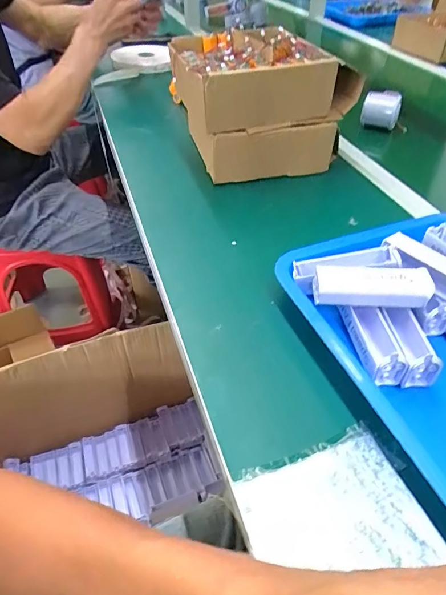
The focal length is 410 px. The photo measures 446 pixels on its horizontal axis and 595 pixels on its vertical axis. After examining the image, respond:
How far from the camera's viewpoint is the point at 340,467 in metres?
0.303

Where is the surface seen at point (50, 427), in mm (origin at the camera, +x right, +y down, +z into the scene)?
(-379, 286, 894)

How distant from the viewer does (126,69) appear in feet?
3.369

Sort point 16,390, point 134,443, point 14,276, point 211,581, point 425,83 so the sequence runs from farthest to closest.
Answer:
point 14,276, point 425,83, point 134,443, point 16,390, point 211,581

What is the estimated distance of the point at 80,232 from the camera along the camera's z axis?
3.065 feet

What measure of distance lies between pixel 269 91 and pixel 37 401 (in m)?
0.716

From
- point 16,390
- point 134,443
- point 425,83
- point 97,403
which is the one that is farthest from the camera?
point 425,83

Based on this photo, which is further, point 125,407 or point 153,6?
point 153,6

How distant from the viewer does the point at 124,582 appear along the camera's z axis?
21.9 cm

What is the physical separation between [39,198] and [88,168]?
0.439m

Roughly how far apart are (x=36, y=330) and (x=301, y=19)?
1667 millimetres

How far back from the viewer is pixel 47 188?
3.140 ft

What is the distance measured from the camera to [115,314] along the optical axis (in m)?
1.306

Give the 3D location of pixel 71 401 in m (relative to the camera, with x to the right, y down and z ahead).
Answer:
(-0.322, 0.222, 0.868)

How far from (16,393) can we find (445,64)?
1.370 meters

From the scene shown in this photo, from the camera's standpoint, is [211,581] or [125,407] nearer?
[211,581]

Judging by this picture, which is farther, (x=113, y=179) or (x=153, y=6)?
(x=113, y=179)

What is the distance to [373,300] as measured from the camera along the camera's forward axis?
0.373m

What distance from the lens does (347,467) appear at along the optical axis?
30.4 centimetres

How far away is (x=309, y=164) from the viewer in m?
0.633

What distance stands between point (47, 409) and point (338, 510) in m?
0.730

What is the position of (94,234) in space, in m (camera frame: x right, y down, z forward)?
(-0.296, -0.145, 0.937)

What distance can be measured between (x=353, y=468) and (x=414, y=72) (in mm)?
1244
